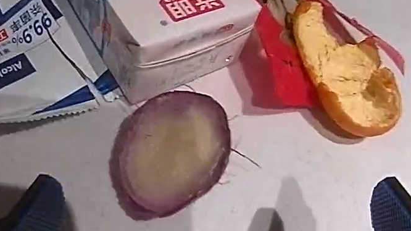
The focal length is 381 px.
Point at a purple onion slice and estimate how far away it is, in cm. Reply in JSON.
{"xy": [170, 149], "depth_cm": 14.0}
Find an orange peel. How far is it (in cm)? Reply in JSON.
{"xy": [348, 70], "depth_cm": 19.6}
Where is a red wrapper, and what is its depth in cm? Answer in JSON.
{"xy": [273, 23], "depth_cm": 19.1}
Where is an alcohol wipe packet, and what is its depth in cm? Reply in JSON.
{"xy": [10, 45], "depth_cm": 16.9}
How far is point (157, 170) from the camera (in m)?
0.14
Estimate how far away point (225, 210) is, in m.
0.15
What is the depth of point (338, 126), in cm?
19.1
